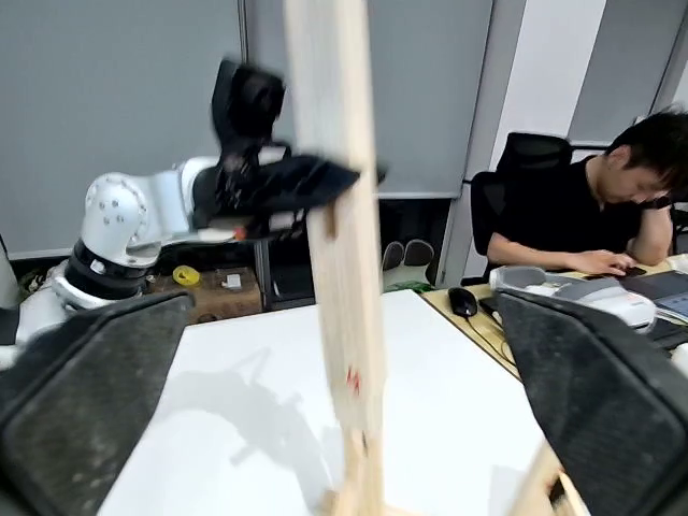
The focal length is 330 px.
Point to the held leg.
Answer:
(339, 216)

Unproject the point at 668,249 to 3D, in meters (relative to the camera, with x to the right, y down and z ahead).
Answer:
(1.030, -0.087, 1.028)

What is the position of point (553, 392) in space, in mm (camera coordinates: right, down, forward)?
(46, 25, 72)

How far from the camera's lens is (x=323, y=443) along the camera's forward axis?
43.0 cm

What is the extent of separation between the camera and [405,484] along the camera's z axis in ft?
1.27

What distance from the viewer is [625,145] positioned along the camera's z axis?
35.23 inches

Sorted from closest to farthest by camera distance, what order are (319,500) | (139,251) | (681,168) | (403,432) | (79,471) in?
1. (79,471)
2. (139,251)
3. (319,500)
4. (403,432)
5. (681,168)

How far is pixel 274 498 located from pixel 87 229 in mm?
334

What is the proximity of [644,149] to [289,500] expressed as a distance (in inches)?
44.86

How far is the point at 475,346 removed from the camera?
625mm

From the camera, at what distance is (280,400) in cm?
49.0

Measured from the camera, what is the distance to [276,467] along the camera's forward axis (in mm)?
398

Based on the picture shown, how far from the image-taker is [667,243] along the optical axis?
1017 mm

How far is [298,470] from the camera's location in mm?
396

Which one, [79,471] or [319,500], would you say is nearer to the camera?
[79,471]

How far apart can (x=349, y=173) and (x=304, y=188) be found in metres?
0.03

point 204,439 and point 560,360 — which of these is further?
point 204,439
